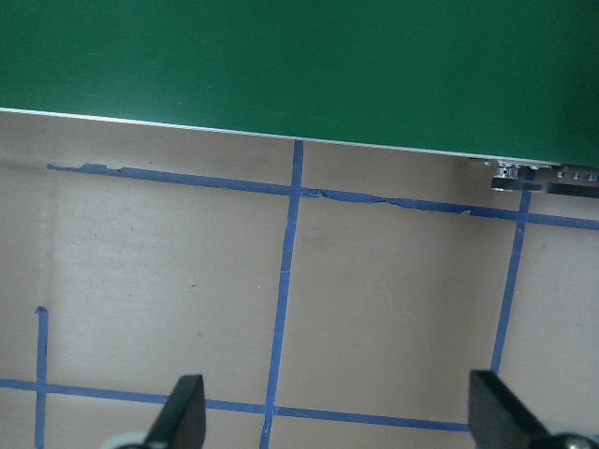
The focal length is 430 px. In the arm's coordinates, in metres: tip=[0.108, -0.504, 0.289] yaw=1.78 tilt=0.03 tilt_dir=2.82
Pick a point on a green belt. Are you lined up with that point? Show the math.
Green belt: pixel (300, 57)
Where the gripper would land: (310, 261)
Gap right in the picture ~ -0.008 m
Gap up in the picture ~ 0.181 m
Picture right, in the arm's axes = (cos(yaw), sin(yaw)) = (cos(1.78), sin(1.78)) = (-0.208, 0.978)
Picture up, in the arm's axes = (-sin(yaw), cos(yaw)) = (-0.978, -0.208)
Move = gap right * picture right + gap up * picture up = -0.008 * (-0.208, 0.978) + 0.181 * (-0.978, -0.208) = (-0.175, -0.045) m
Target = tip + move = (0.108, -0.504) + (-0.175, -0.045) = (-0.067, -0.549) m
Length of the move = sqrt((-0.175)**2 + (-0.045)**2) = 0.181 m
Lined up (within 0.02 m)? 0.181 >= 0.02, so no
